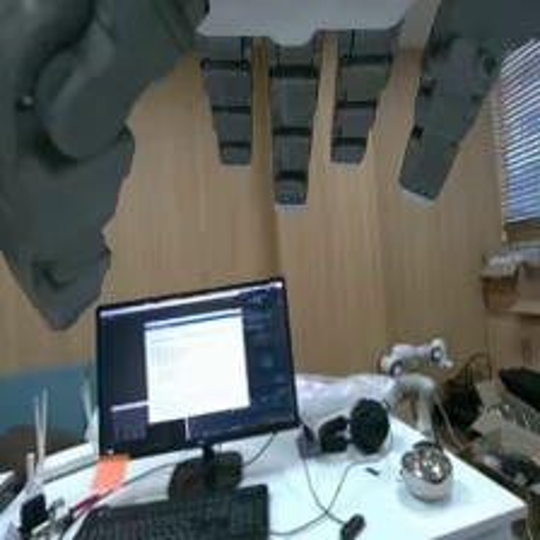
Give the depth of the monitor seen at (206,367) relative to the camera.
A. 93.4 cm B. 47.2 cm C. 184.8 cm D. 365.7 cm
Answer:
A
